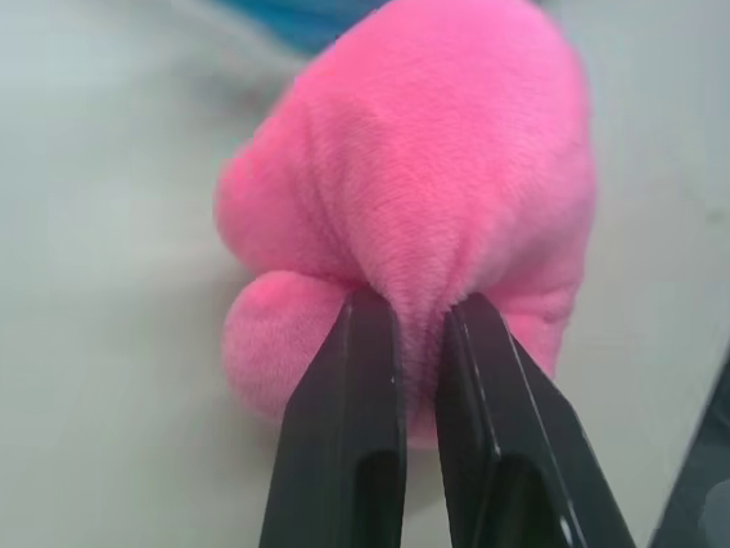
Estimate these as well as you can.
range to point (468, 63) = 9 cm
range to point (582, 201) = 9 cm
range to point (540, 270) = 10 cm
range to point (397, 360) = 7 cm
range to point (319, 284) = 10 cm
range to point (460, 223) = 8 cm
